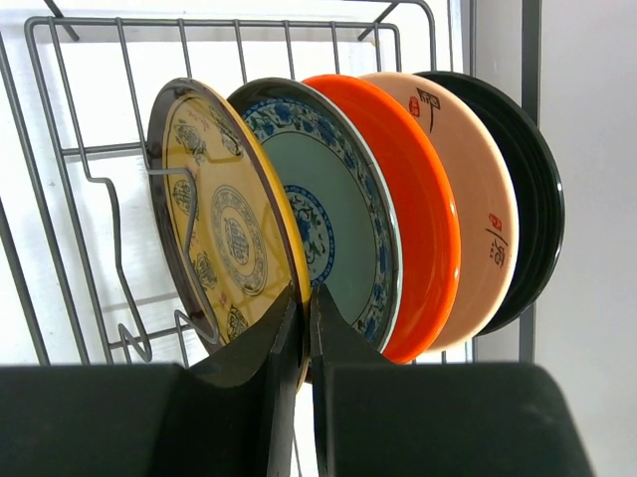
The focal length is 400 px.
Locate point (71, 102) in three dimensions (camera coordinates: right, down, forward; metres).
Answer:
(-0.136, -0.075, 0.211)

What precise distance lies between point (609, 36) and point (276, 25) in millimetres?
211

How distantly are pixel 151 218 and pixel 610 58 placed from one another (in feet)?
1.011

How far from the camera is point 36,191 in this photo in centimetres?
20.8

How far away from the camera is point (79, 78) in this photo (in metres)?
0.213

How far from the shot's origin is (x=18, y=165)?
0.689 ft

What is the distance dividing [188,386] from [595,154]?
32.0 cm

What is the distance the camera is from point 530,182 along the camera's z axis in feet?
0.575

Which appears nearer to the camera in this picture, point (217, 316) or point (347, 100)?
point (347, 100)

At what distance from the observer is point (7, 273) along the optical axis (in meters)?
0.217

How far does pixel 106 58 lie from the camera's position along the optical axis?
216mm

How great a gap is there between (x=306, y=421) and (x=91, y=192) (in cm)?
22.5

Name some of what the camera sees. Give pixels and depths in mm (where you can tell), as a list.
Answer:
- grey wire dish rack (99,149)
- yellow-patterned round plate (229,229): 186 mm

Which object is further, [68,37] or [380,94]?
[68,37]

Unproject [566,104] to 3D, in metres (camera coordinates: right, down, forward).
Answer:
(0.178, -0.099, 0.281)

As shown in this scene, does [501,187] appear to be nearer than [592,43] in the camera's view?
Yes

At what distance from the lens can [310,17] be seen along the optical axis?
256 mm

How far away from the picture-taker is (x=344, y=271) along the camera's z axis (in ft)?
0.600
